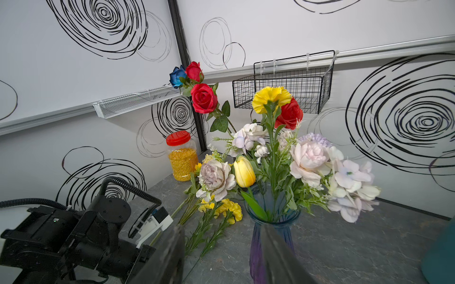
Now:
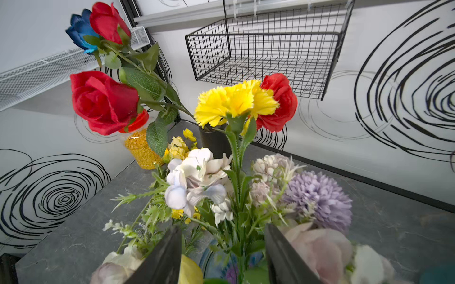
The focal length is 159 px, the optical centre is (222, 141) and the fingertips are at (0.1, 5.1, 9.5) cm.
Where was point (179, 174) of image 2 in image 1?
[242, 131]
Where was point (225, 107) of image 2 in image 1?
[268, 96]
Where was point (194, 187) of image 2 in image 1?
[249, 137]
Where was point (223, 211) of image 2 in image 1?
[263, 153]
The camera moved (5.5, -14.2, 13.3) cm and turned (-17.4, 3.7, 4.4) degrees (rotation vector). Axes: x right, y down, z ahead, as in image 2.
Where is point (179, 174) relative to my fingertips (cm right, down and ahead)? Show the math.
In image 1: (242, 131)
Lens distortion: small
Corrected for the turn = (242, 131) rotated by (17.4, -3.7, -4.4) degrees = (230, 79)
Disparity in y = 79 - 174 = -95 px
Pixels from centre = 79 - 141 = -62 px
Depth = (focal length · move down - pixels from centre · move ahead) / disparity = (159 · (-14.2) - (-62) · 13.3) / (-95) = (-2257.8 - (-824.6)) / (-95) = -1433.2 / (-95) = 15.1 cm
Right of the camera ≈ -4.1 cm
Down from the camera ≈ 3.0 cm
From the fingertips = (right, down, depth) - fingertips = (-4.1, 3.0, 15.1) - (0.1, 5.1, 9.5) = (-4.2, -2.1, 5.6) cm
Between the fingers? no
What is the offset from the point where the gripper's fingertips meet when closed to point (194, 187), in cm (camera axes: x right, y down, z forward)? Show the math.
In image 1: (249, 137)
Lens distortion: small
Corrected for the turn = (249, 137) rotated by (17.4, -3.7, -4.4) degrees = (237, 85)
Disparity in y = 85 - 187 = -102 px
Pixels from centre = 85 - 141 = -56 px
Depth = (focal length · move down - pixels from centre · move ahead) / disparity = (159 · (-14.2) - (-56) · 13.3) / (-102) = (-2257.8 - (-744.8)) / (-102) = -1513 / (-102) = 14.8 cm
Right of the camera ≈ -2.6 cm
Down from the camera ≈ 4.1 cm
From the fingertips = (right, down, depth) - fingertips = (-2.6, 4.1, 14.8) - (0.1, 5.1, 9.5) = (-2.7, -1.0, 5.3) cm
Between the fingers? no
